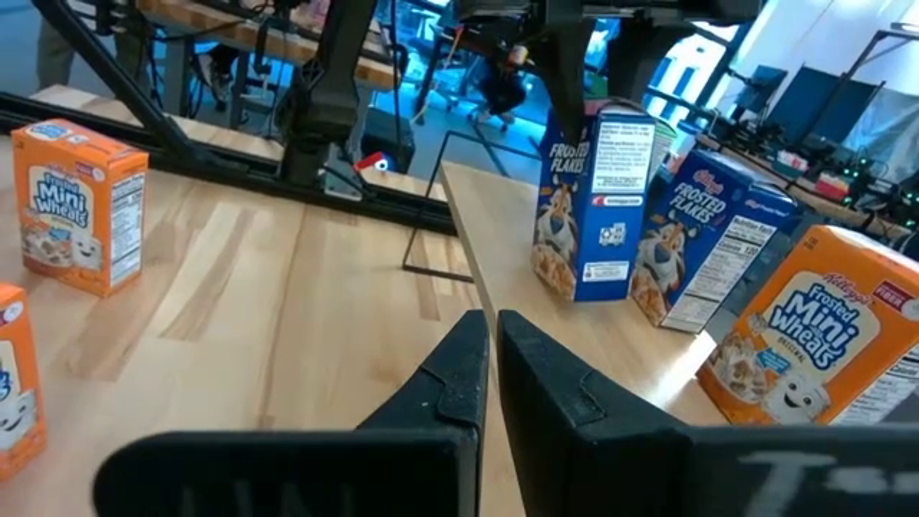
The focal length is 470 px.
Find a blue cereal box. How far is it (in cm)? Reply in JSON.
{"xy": [720, 213], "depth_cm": 31.8}
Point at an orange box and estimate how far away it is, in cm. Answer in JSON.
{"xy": [81, 171], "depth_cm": 33.6}
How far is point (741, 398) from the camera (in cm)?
27.5
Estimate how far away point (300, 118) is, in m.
0.566
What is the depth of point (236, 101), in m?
2.654
